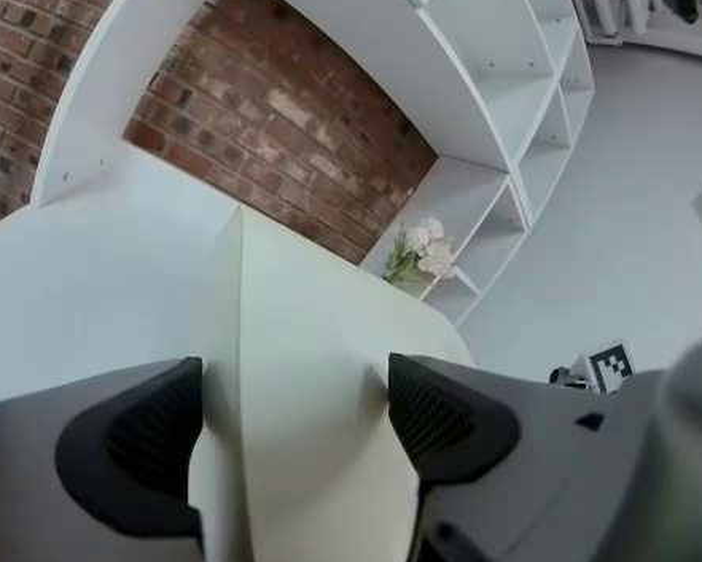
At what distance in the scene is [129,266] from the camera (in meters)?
0.231

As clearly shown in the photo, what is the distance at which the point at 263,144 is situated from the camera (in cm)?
48.8

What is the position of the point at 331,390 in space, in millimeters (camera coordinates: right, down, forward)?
(-6, 45, 96)

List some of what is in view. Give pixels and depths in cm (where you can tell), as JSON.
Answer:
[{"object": "board", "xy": [308, 368], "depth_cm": 9.3}, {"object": "table", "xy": [23, 306]}]

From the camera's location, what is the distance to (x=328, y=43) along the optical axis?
1.347 ft

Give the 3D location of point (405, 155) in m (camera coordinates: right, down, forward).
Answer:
(0.182, -0.381, 0.693)

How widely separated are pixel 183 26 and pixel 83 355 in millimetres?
552

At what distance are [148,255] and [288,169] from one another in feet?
1.339

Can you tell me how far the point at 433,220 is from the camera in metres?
0.495

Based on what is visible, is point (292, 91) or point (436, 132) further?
point (436, 132)

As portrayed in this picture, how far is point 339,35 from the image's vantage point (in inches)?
13.45

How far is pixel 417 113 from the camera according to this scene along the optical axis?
1.664 ft

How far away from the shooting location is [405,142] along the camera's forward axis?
2.192ft

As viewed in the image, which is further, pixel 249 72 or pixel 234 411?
pixel 249 72

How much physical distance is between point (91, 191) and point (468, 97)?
26.88 inches

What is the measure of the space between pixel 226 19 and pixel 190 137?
286 millimetres

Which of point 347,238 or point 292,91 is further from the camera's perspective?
point 347,238

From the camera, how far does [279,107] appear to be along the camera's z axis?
1.490 feet
